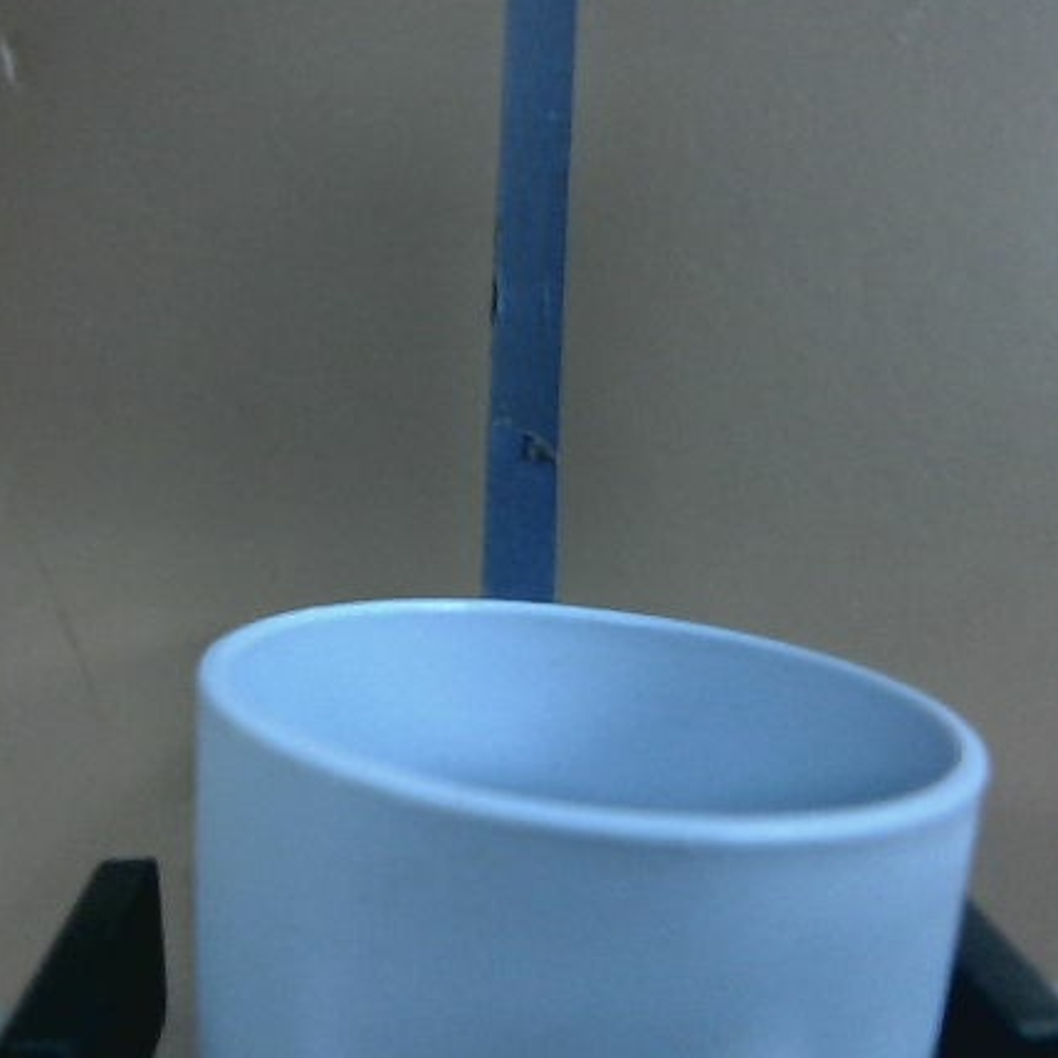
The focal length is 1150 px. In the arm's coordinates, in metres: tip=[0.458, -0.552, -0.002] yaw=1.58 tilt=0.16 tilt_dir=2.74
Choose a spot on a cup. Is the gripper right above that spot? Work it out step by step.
Cup: at (507, 829)
Spot straight below the gripper: (503, 879)
Gap right in the picture ≈ -0.005 m
Gap up in the picture ≈ 0.020 m
Picture right, in the arm's axes = (cos(yaw), sin(yaw)) = (cos(1.58), sin(1.58)) = (-0.009, 1.000)
Picture up, in the arm's axes = (-sin(yaw), cos(yaw)) = (-1.000, -0.009)
Move = gap right * picture right + gap up * picture up = -0.005 * (-0.009, 1.000) + 0.020 * (-1.000, -0.009) = (-0.020, -0.005) m
New position = tip + move = (0.458, -0.552) + (-0.020, -0.005) = (0.438, -0.557) m
Distance to move = sqrt((-0.020)^2 + (-0.005)^2) = 0.021 m
Lined up (within 0.02 m)? 0.021 >= 0.02, so no
